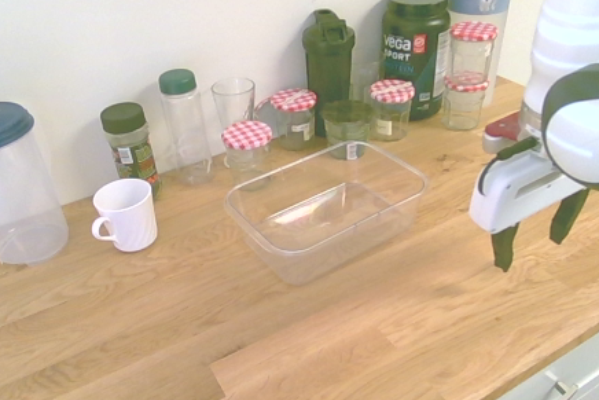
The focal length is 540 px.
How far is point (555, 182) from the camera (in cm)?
57.6
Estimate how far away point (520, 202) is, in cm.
56.7
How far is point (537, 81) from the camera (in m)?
0.512
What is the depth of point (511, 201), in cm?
55.9
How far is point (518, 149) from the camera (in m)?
0.537
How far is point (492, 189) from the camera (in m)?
0.545
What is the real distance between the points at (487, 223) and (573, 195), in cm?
14.4
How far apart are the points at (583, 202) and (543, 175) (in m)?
0.118
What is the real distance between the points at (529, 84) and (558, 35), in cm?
6.9
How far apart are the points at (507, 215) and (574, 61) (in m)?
0.169
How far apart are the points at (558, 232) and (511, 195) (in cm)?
17.0
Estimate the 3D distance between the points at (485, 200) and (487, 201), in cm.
0.2
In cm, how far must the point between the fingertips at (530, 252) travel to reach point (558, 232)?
4.2
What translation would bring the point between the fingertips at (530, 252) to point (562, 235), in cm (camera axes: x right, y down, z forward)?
3.7, -2.1, -0.5
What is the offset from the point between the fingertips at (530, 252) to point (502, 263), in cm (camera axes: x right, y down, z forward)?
-4.4, 1.2, -2.1
